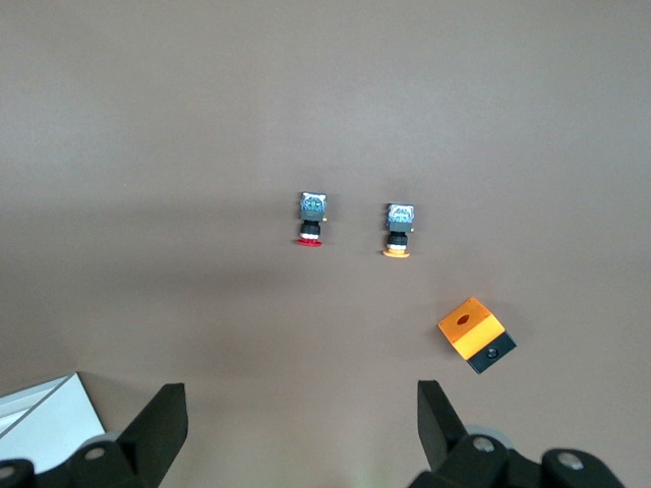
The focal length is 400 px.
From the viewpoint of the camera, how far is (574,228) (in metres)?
0.597

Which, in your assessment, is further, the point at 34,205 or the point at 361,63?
the point at 34,205

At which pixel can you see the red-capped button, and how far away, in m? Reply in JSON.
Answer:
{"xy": [312, 220], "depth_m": 0.561}

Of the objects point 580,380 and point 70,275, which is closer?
point 70,275

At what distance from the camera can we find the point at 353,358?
0.639 m

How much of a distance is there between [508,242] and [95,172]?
2.046ft

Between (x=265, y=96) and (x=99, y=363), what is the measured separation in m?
0.498

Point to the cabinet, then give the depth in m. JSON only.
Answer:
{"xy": [41, 417], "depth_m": 0.536}

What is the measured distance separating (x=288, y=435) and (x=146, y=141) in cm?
52.2

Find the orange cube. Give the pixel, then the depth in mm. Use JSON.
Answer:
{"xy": [475, 333], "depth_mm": 552}

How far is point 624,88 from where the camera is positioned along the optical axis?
554 millimetres

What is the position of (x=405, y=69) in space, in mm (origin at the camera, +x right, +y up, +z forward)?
(107, 245, 544)

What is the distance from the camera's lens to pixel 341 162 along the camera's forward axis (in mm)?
571

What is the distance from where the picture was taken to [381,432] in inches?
26.41

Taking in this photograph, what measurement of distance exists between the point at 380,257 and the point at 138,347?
411 millimetres

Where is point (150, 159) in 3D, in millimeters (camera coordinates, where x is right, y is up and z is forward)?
(-257, 125, 565)

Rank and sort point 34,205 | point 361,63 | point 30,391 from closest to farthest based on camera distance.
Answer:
1. point 361,63
2. point 34,205
3. point 30,391

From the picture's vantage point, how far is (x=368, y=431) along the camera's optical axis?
67.0 centimetres

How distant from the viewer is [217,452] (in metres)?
0.673

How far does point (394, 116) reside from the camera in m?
0.558
